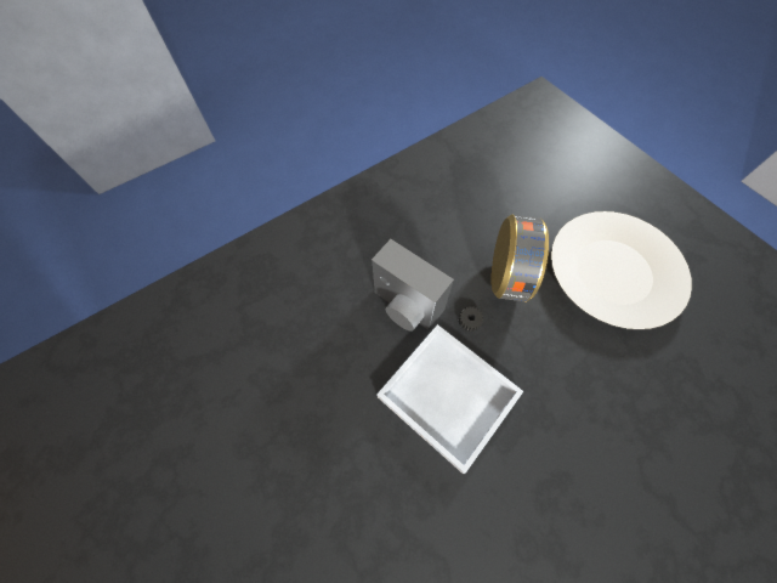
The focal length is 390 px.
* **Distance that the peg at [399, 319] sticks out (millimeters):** 18 millimetres
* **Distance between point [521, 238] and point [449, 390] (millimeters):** 158 millimetres
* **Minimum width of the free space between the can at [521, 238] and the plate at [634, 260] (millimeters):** 27 millimetres
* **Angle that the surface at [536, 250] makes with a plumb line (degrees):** 69 deg
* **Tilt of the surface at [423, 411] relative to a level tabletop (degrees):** 0 deg
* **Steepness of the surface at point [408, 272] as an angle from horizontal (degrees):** 0 deg
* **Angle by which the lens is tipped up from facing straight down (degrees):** 26 deg
